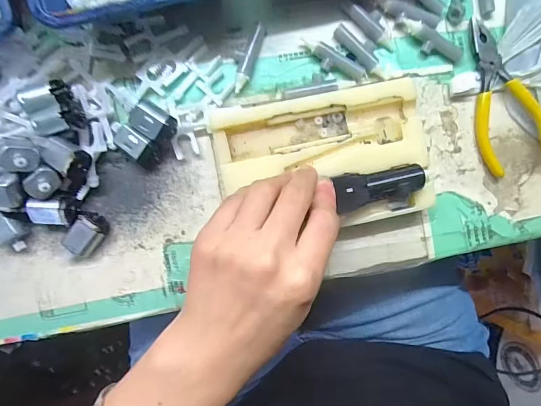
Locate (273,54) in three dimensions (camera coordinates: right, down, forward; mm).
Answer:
(2, -103, 260)

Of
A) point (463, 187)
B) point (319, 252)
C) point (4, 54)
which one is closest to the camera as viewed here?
point (319, 252)

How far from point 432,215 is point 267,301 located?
155 millimetres

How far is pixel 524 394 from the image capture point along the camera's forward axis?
2.438 feet

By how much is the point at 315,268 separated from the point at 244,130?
0.111 m

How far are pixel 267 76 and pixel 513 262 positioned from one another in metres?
0.545

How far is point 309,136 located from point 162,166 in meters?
0.102

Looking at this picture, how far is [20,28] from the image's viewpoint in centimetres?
23.7

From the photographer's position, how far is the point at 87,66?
0.255m

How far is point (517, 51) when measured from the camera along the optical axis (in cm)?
25.2

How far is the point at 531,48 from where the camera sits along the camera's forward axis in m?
0.249

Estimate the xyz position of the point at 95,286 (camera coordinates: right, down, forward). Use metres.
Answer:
(-0.118, 0.057, 0.262)

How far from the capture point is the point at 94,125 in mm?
248

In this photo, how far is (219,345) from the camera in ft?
0.626

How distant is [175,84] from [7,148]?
0.104 metres

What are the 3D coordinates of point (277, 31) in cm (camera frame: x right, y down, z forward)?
(0.6, -11.9, 25.9)

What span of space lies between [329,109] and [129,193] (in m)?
0.147

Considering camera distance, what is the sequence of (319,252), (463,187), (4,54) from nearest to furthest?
1. (319,252)
2. (4,54)
3. (463,187)

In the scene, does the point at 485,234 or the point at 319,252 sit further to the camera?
the point at 485,234

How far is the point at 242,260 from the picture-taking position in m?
0.179

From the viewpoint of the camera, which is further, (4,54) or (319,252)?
(4,54)

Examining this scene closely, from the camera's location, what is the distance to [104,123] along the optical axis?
9.92 inches
